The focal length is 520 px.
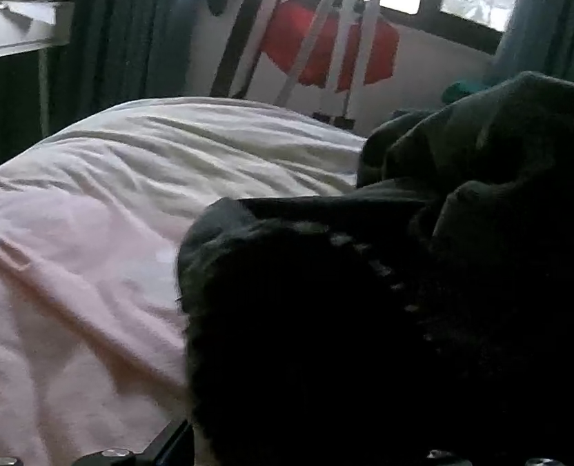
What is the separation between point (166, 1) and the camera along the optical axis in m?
1.70

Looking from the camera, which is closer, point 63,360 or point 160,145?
point 63,360

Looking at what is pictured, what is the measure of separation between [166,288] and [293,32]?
122.5 cm

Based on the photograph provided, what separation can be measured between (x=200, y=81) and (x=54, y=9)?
0.61m

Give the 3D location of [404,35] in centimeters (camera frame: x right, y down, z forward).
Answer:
(42.2, -72.8, 176.7)

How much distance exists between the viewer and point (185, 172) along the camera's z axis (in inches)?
18.43

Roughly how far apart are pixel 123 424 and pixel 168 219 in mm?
200

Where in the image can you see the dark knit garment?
[442,311]

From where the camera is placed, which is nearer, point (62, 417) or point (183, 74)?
point (62, 417)

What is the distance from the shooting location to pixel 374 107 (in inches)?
70.53

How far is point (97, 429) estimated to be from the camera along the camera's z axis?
19.8 centimetres

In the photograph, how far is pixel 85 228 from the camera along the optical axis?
1.136 ft

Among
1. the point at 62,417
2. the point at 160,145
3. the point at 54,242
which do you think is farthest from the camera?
the point at 160,145

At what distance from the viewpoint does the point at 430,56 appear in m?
1.77

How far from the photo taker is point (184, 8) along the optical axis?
1.73 metres

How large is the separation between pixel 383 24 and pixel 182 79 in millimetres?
774

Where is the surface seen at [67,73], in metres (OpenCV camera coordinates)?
(-0.824, -0.633, 1.799)

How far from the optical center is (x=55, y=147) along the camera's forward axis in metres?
0.48
